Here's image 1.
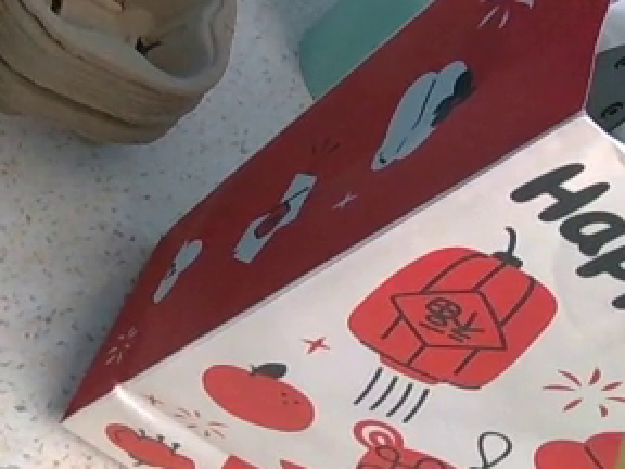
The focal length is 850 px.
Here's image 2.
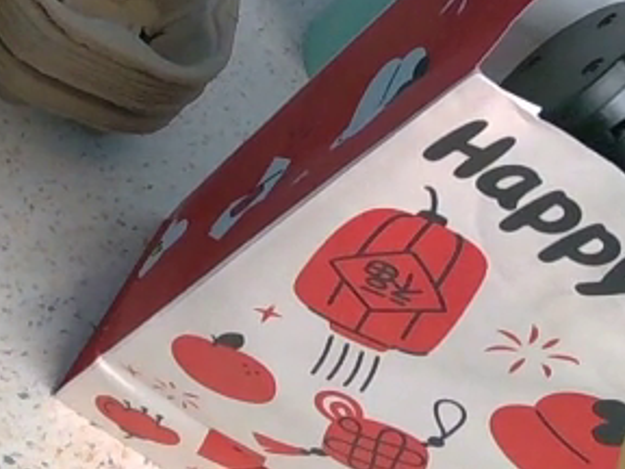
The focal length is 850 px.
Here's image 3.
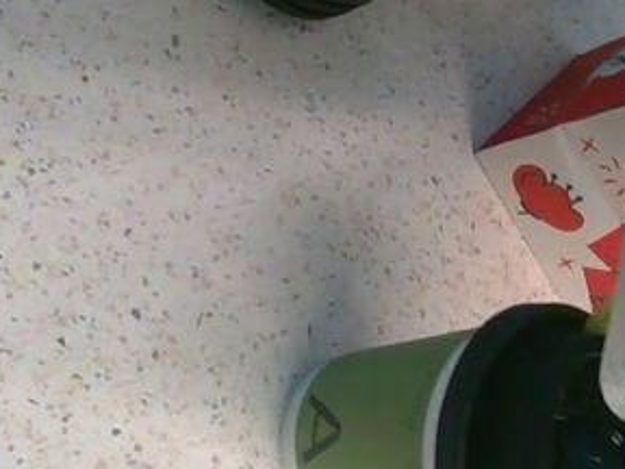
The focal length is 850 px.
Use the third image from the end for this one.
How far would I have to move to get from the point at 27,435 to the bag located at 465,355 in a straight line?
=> My estimate is 208 mm.
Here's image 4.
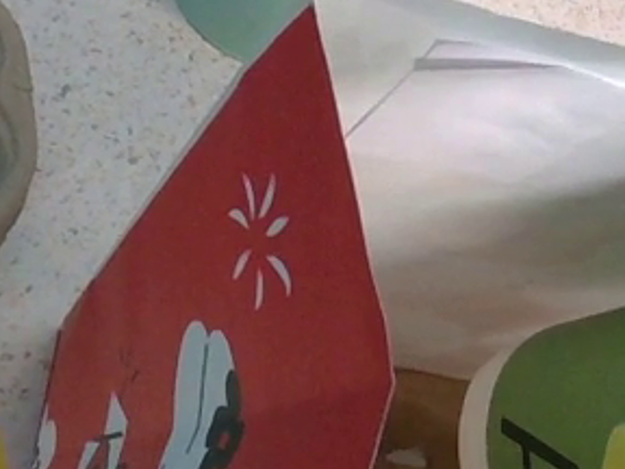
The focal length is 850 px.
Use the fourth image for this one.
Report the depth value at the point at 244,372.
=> Maybe 134 mm.
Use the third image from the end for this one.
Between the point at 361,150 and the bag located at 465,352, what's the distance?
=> ~71 mm
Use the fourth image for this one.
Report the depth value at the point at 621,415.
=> Roughly 177 mm from the viewpoint.
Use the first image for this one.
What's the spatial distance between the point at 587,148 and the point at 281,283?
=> Around 100 mm, point to point.
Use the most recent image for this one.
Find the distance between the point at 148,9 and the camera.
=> Around 404 mm.
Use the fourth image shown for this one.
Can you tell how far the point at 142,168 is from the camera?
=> Close to 377 mm.
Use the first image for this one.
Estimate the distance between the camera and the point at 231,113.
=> 493 mm from the camera.
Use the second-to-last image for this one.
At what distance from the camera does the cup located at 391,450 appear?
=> Somewhere near 251 mm.
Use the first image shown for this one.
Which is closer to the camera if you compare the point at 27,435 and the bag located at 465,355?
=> Looks like the bag located at 465,355.
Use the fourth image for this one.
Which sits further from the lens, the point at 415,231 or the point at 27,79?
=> The point at 27,79 sits farther back.
